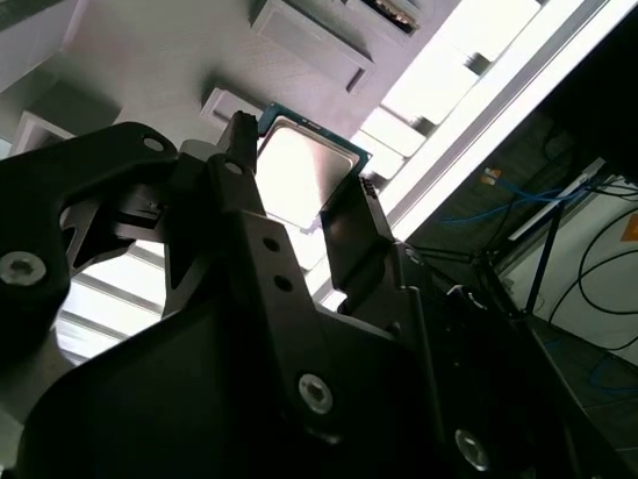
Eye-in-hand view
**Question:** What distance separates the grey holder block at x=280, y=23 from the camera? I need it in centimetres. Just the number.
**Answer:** 19.7

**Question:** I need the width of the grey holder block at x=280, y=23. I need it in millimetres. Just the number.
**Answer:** 16

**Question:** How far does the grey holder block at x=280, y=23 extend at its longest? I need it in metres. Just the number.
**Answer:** 0.057

